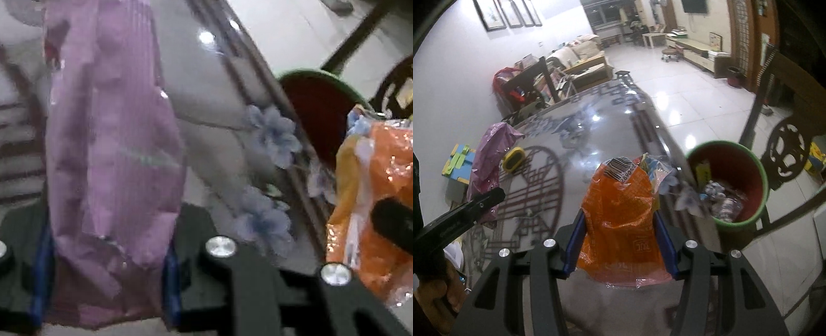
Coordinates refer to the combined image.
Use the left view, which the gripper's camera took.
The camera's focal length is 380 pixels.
How much distance separates the camera from the spot at (189, 273)?

8.3 centimeters

Estimate the distance between the camera and the spot at (382, 165).

18.5 centimeters

Is the spot at (230, 79) more remote from the camera than the spot at (57, 253)?

yes

Along the viewing direction, how far away is the spot at (267, 118)?

36.4 centimeters

Estimate how far from the lens the spot at (168, 178) is.

9.2 centimeters

